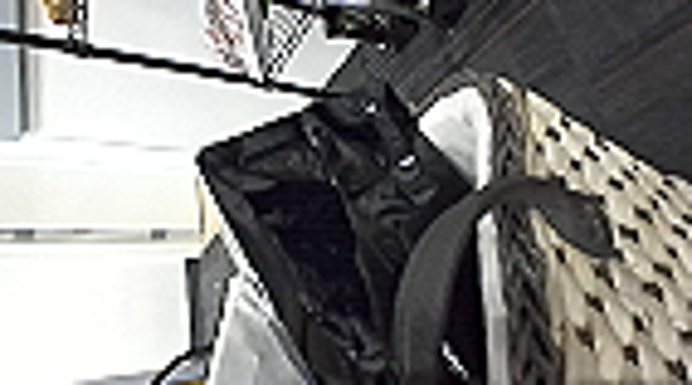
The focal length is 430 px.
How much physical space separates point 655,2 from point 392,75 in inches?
33.42

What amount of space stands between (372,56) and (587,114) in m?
0.900

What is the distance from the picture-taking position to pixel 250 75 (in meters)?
1.068

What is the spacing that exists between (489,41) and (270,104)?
3.396ft

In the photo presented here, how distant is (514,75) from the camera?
1144mm

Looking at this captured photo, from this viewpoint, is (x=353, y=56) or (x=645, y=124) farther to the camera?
(x=353, y=56)

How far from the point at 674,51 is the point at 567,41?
0.774 feet

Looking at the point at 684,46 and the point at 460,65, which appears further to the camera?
the point at 460,65

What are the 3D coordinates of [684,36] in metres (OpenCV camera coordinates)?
(0.666, -0.307, 0.826)

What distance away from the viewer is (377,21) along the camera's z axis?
1099 millimetres

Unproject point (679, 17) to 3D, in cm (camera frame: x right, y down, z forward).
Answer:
(66.2, -34.8, 83.3)

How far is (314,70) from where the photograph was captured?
1752 mm

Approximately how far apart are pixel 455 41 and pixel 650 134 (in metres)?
0.638

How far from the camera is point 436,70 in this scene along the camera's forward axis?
138.5 centimetres

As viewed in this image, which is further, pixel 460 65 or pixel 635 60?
pixel 460 65

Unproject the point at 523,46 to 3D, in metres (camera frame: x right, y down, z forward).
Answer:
(0.473, -0.389, 1.123)

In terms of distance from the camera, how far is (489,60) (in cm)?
121.1

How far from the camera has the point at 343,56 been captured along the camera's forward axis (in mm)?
1730

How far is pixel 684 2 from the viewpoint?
0.827 metres

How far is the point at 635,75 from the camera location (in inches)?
35.30

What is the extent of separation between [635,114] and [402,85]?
78.7 centimetres
